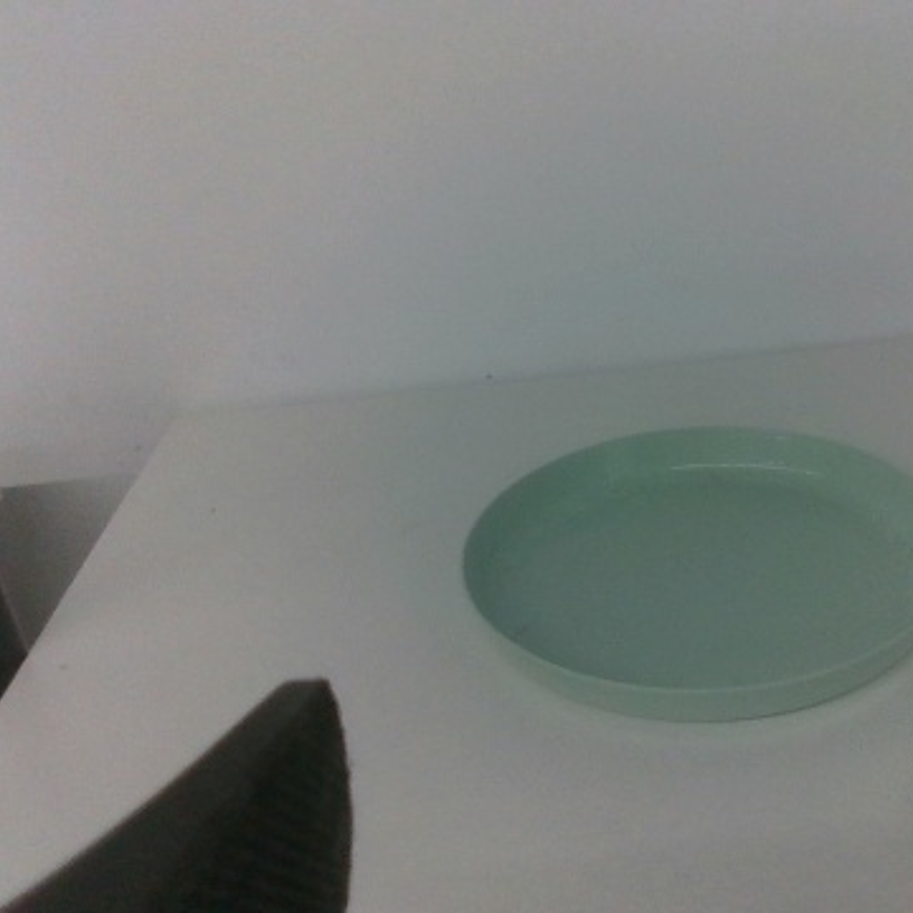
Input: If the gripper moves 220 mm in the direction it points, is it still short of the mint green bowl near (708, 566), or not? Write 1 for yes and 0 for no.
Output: 1
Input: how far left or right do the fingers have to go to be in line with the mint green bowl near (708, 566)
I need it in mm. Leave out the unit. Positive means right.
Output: 40
